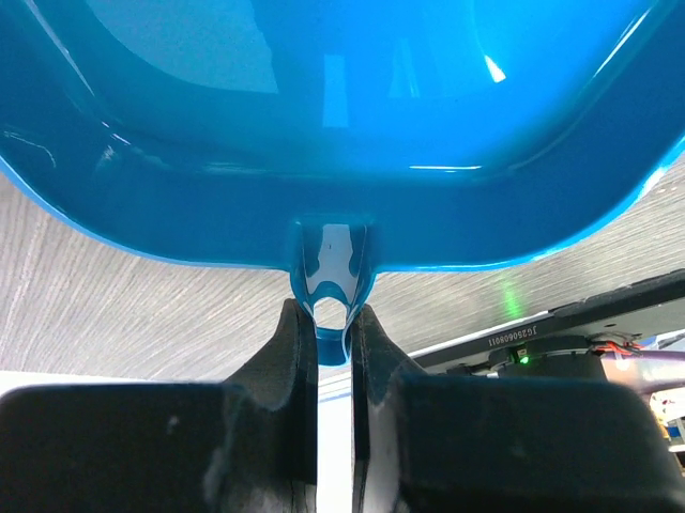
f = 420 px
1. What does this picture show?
A black two-fingered gripper closes on the looped end of a shiny blue, tray-like object above a grey, streaky surface, with a black device and some wires at the lower right.
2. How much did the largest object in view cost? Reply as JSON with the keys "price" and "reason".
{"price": null, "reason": "The photo can't show what it cost."}
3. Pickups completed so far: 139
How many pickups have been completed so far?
139 pickups
4. What is the direct line distance between the spot at <504, 292> and the blue dustpan near <343, 128>?
14.0 cm
5. Compare the depth of the spot at <420, 451> and the spot at <629, 219>. Which is farther?
the spot at <629, 219>
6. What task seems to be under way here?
Gripping a blue tray-like object
7. Would the blue dustpan near <343, 128> be more than 8 cm from the camera in this shot? Answer yes or no.
yes
